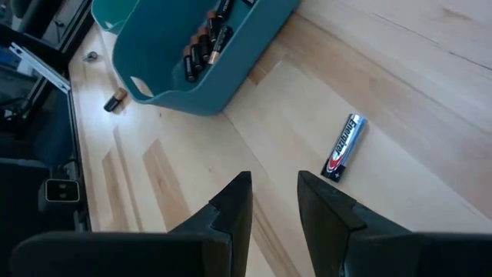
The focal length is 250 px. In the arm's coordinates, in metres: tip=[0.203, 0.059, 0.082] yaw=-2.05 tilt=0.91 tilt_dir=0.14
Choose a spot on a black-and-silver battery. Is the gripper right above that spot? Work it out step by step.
Black-and-silver battery: at (335, 165)
Where the gripper would land: (339, 201)
Gap right in the picture ~ 0.004 m
Gap up in the picture ~ 0.023 m
Picture right, in the arm's axes = (cos(yaw), sin(yaw)) = (cos(-2.05), sin(-2.05)) = (-0.461, -0.887)
Picture up, in the arm's axes = (-sin(yaw), cos(yaw)) = (0.887, -0.461)
Move = gap right * picture right + gap up * picture up = 0.004 * (-0.461, -0.887) + 0.023 * (0.887, -0.461) = (0.019, -0.014) m
Goal = tip + move = (0.203, 0.059) + (0.019, -0.014) = (0.222, 0.045) m
Distance to move = sqrt(0.019**2 + (-0.014)**2) = 0.024 m
Lined up (within 0.02 m)? 0.024 >= 0.02, so no
